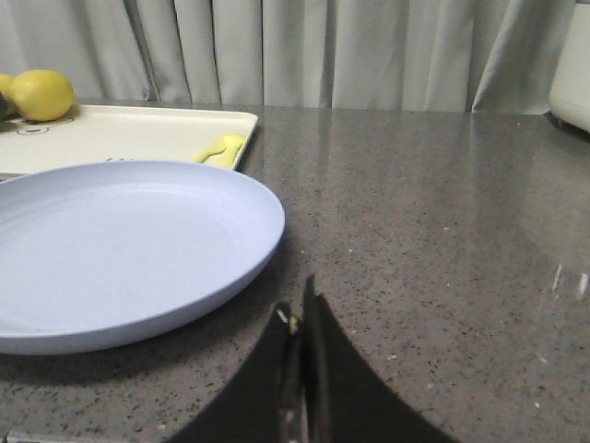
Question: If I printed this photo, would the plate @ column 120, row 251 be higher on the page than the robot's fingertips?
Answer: Yes

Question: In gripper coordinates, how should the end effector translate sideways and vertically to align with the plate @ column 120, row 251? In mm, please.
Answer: Left: 122 mm and down: 64 mm

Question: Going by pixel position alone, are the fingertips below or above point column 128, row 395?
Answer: Above

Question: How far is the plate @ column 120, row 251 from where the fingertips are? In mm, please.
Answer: Around 229 mm

